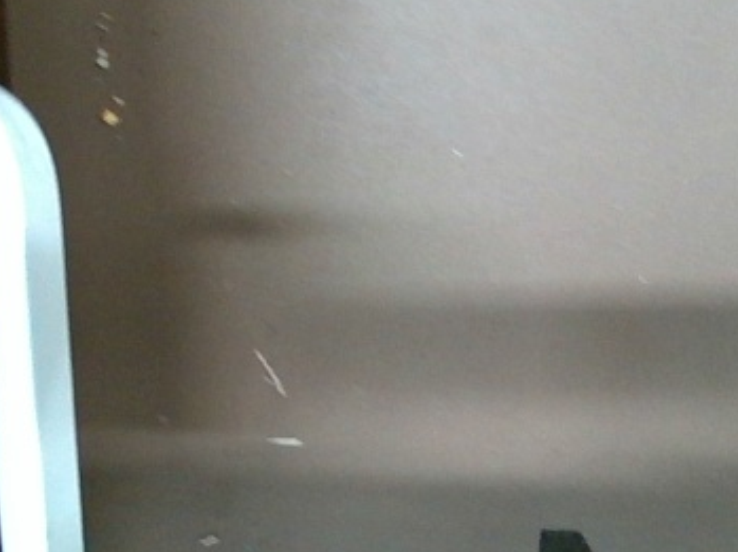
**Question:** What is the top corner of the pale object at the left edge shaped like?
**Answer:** A smooth, rounded curve

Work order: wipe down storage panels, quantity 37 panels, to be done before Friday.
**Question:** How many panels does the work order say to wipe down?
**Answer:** The work order says to wipe down 37 panels.

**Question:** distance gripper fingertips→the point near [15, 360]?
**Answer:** 7.5 cm

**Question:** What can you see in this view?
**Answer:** A dull grey-brown surface with small pale flecks, a bright white object with a rounded corner on the left, and a small black object at the bottom edge.

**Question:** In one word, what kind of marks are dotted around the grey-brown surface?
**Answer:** Flecks

